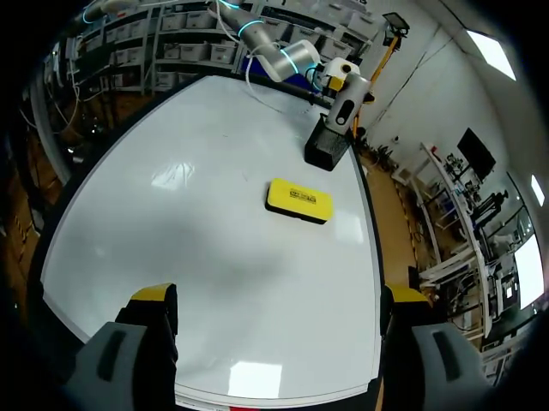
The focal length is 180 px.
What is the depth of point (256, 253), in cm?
24.1
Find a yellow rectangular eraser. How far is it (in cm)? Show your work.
Position in the image: (288, 199)
Edge pixels: (296, 217), (304, 187)
Size in pixels = sqrt((304 - 296)^2 + (217 - 187)^2) = 31 px
Real size: about 5.2 cm
Distance = focal length * real size / size in pixels = 180 * 5.2 / 31 = 30.2 cm
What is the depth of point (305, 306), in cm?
21.7
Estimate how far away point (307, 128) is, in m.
0.489
